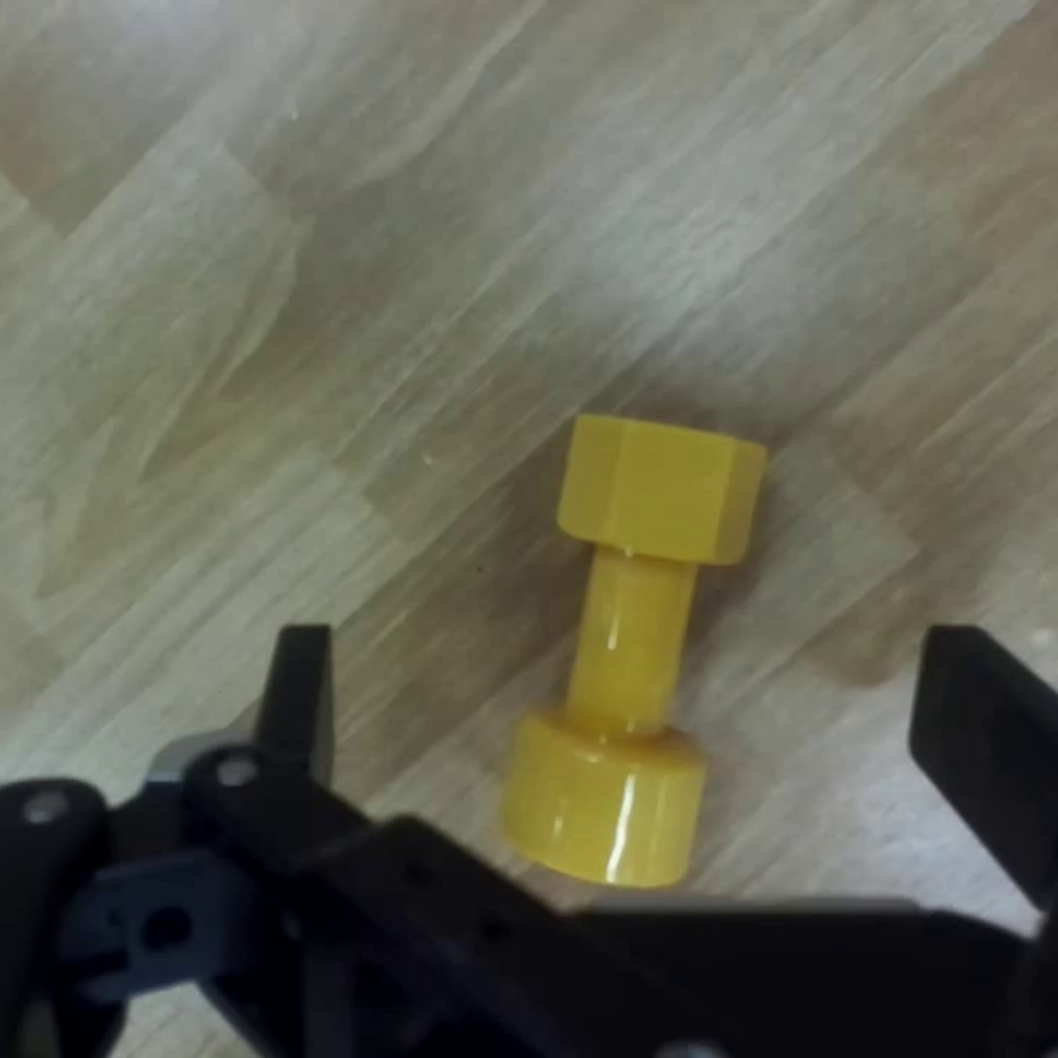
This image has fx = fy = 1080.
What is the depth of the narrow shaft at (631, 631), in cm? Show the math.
Real size ≈ 2.7 cm
Edges: (613, 733), (646, 557)
Size in the image = √((646 − 613)² + (733 − 557)²) = 179 px
Depth = focal length × real size ÷ size in the image = 1080 × 2.7 ÷ 179 = 16.3 cm
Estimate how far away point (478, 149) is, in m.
0.177
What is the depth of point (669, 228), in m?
0.175
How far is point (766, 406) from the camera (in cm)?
17.7
